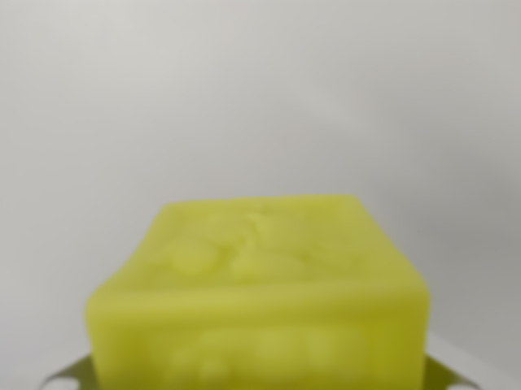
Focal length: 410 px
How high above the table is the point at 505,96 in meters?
About 0.000m.
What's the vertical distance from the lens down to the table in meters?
About 0.341m.
